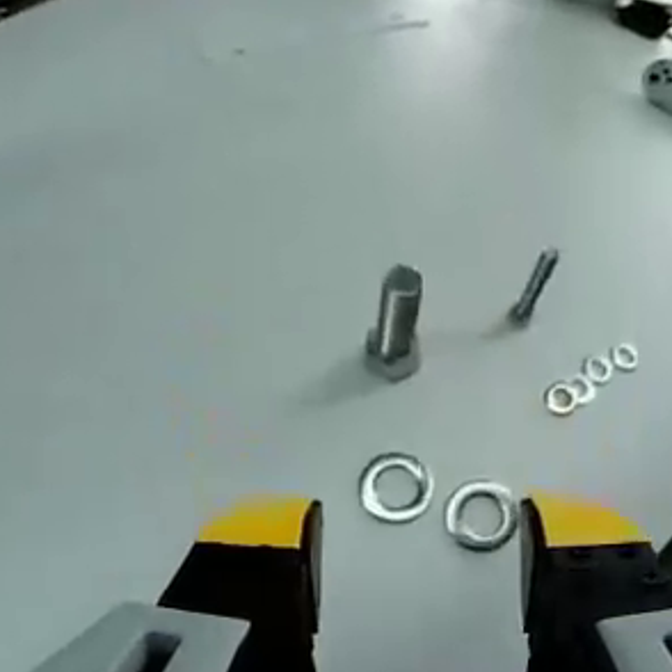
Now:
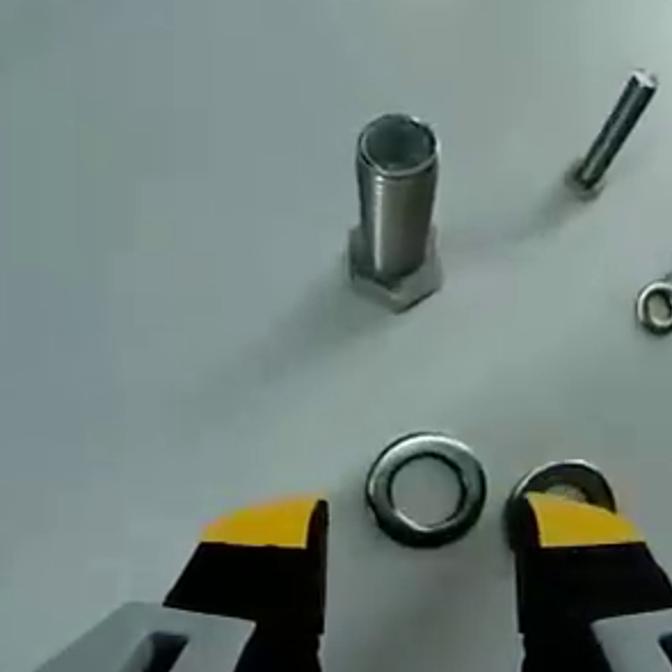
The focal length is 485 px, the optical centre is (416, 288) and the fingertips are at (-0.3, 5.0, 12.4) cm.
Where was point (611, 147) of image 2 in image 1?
[533, 295]
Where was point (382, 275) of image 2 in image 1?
[385, 356]
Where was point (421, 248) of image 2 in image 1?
[408, 344]
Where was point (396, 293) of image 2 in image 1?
[391, 369]
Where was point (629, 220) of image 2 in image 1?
[549, 341]
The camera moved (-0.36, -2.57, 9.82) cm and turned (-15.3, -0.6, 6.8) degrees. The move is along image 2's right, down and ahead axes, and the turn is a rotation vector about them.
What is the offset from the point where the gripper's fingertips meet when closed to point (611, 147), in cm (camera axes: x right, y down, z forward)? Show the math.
In image 1: (533, 295)
Lens distortion: too large to triangulate
Depth ≈ 15.7 cm
Right of the camera ≈ 6.9 cm
Down from the camera ≈ -5.0 cm
Offset = (right, down, depth) - fingertips = (6.9, -5.0, 15.7) - (-0.3, 5.0, 12.4) = (7.2, -10.0, 3.3) cm
Would the fingertips close on that exact spot? no
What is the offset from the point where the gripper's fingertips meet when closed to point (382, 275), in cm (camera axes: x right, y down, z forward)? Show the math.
In image 1: (385, 356)
Lens distortion: small
With the camera's turn undone = (385, 356) rotated by (15.3, 0.6, -6.8) degrees = (391, 229)
Disparity in y = 229 - 275 = -46 px
Pixels from centre = 229 - 288 = -59 px
Depth = (focal length * move down - pixels from centre * move ahead) / disparity = (485 * (-2.57) - (-59) * 9.82) / (-46) = (-1246.45 - (-579.38)) / (-46) = -667.07 / (-46) = 14.5 cm
Right of the camera = (x - centre x) * depth / focal length = (382 - 416) * 14.5 / 485 = -1.0 cm
Down from the camera = (y - centre y) * depth / focal length = (275 - 288) * 14.5 / 485 = -0.4 cm
Offset = (right, down, depth) - fingertips = (-1.0, -0.4, 14.5) - (-0.3, 5.0, 12.4) = (-0.7, -5.4, 2.1) cm
Would the fingertips close on that exact spot? no
